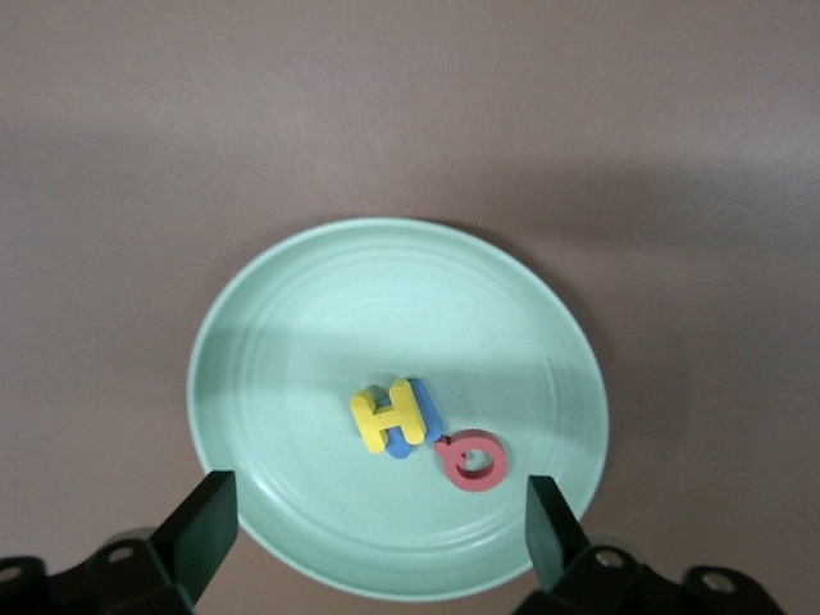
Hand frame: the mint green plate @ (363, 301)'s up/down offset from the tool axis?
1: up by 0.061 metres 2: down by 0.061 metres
1
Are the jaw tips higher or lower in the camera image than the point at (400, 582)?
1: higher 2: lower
1
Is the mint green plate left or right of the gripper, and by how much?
left by 0.014 metres
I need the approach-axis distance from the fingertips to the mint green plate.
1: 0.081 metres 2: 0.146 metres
1
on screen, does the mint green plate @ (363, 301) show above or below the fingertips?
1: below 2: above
2
